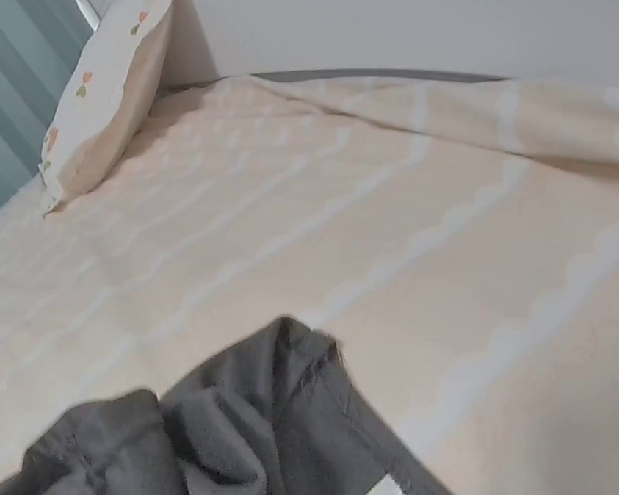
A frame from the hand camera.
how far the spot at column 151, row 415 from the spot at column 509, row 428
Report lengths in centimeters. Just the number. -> 13.0
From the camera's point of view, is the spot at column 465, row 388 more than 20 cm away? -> no
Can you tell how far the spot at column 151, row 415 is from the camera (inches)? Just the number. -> 4.9
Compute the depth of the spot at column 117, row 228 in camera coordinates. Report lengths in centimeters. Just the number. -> 37.0
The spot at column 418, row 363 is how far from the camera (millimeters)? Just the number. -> 150
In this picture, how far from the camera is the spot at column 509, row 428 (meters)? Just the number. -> 0.117
